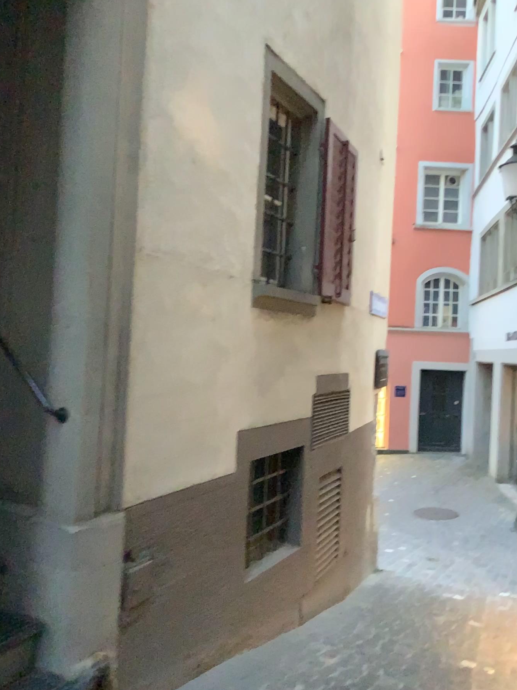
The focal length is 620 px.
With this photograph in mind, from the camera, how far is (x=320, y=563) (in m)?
4.73

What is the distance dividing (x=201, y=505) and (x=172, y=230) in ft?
4.56

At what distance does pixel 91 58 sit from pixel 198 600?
258 centimetres

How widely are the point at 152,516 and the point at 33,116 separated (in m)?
1.81

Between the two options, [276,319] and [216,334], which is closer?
[216,334]

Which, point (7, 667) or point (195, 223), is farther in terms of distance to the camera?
point (195, 223)

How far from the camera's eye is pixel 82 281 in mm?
2350

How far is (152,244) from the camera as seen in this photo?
2.72 meters

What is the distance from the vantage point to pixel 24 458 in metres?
2.51

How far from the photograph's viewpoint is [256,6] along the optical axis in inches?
136

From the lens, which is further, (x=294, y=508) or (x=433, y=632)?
(x=433, y=632)

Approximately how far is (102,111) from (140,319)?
0.86m

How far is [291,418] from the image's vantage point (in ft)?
13.4

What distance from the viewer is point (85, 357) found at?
7.78ft

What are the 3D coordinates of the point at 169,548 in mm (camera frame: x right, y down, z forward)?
(-418, 957, 2916)

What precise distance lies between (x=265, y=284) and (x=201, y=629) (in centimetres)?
193

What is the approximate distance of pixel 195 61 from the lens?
2923mm

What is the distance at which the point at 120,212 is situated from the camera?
250 centimetres

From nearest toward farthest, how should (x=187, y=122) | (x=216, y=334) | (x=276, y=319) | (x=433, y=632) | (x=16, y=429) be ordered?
(x=16, y=429), (x=187, y=122), (x=216, y=334), (x=276, y=319), (x=433, y=632)

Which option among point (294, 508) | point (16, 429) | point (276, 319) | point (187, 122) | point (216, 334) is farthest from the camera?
point (294, 508)

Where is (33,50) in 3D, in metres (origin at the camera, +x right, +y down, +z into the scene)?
(-0.96, -1.25, 2.59)

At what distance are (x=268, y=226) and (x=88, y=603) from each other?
2.38 metres

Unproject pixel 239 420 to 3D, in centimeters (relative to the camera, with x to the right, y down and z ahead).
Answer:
(-11, 43, 349)
